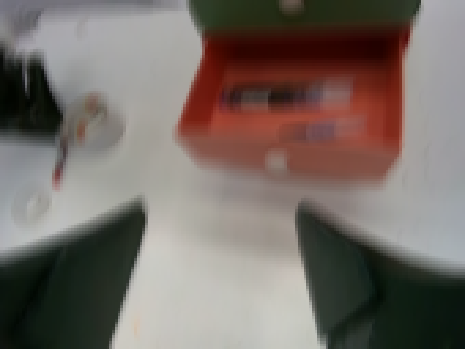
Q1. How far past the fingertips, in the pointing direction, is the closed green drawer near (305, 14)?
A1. 6.7 inches

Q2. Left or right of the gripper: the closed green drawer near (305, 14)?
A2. Right

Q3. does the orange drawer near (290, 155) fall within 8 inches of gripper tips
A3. Yes

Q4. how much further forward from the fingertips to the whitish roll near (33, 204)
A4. 6.4 inches

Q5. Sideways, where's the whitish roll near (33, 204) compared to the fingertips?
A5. 12.0 inches to the left

